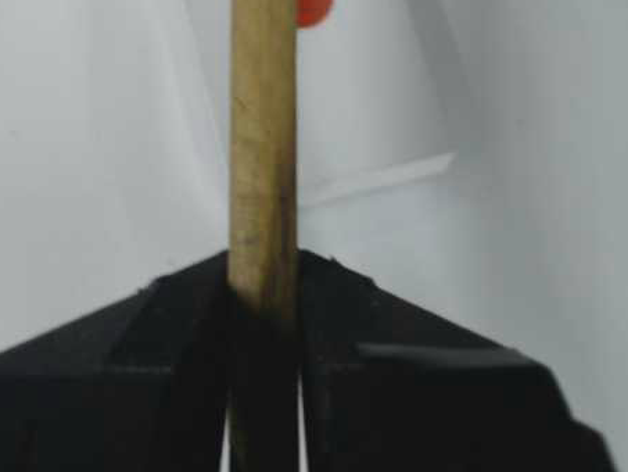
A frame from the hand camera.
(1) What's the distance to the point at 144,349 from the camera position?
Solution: The depth is 9.1 centimetres.
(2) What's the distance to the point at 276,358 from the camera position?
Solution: The depth is 12.9 centimetres.
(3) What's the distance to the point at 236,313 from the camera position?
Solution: The depth is 13.0 centimetres.
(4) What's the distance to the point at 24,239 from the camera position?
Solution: The depth is 23.2 centimetres.
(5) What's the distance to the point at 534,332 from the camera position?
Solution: The depth is 23.1 centimetres.
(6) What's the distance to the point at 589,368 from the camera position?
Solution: The depth is 22.9 centimetres.
